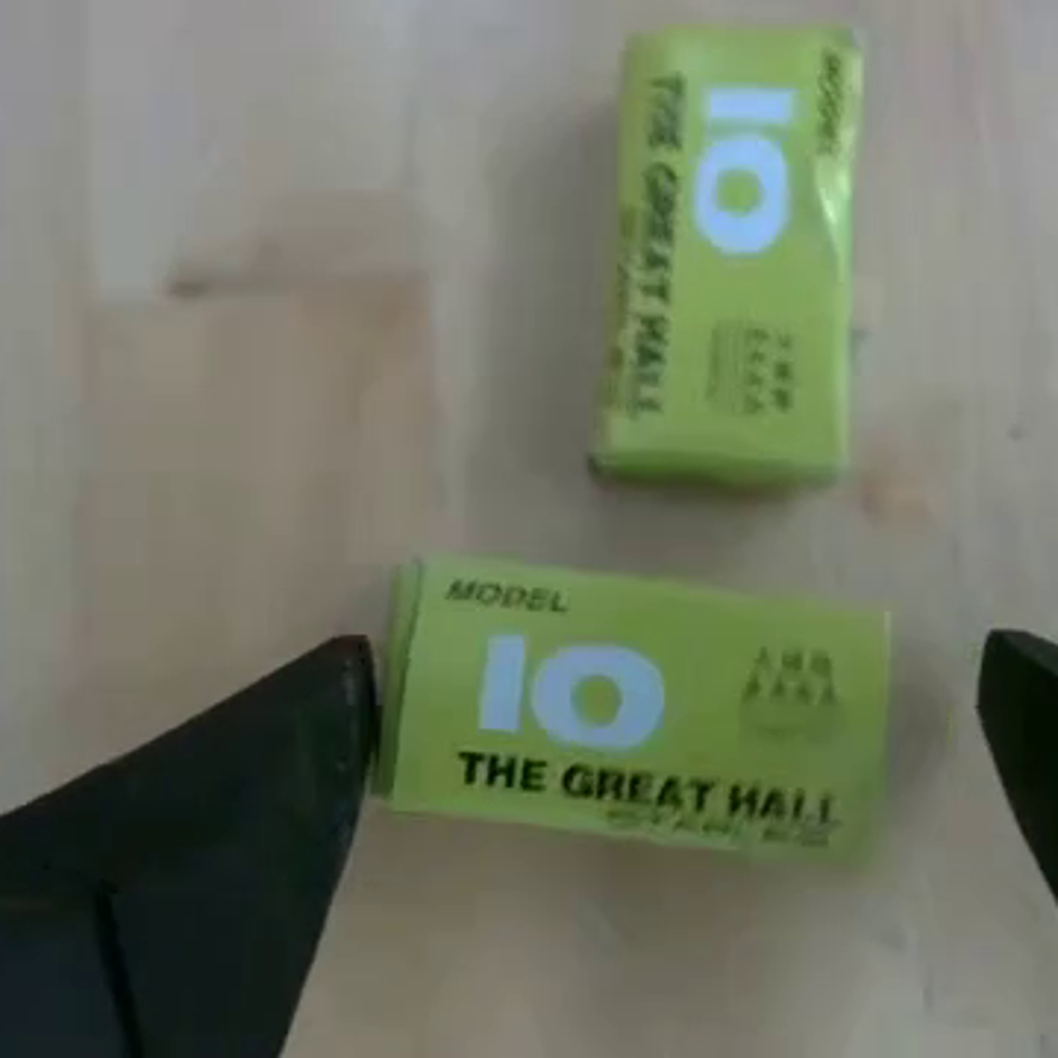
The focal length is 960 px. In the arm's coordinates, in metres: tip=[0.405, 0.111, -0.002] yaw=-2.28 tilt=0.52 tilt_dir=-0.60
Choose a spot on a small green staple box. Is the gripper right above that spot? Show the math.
Small green staple box: at (627, 706)
Where the gripper would land: (707, 691)
Gap right in the image ≈ -0.009 m
Gap up in the image ≈ -0.002 m
Image right, in the arm's axes = (cos(yaw), sin(yaw)) = (cos(-2.28), sin(-2.28)) = (-0.651, -0.759)
Image up, in the arm's axes = (-sin(yaw), cos(yaw)) = (0.759, -0.651)
Move = gap right * image right + gap up * image up = -0.009 * (-0.651, -0.759) + (-0.002) * (0.759, -0.651) = (0.004, 0.008) m
Goal = tip + move = (0.405, 0.111) + (0.004, 0.008) = (0.409, 0.119) m
Length of the move = sqrt(0.004^2 + 0.008^2) = 0.009 m
Lined up (within 0.02 m)? 0.009 < 0.02, so yes
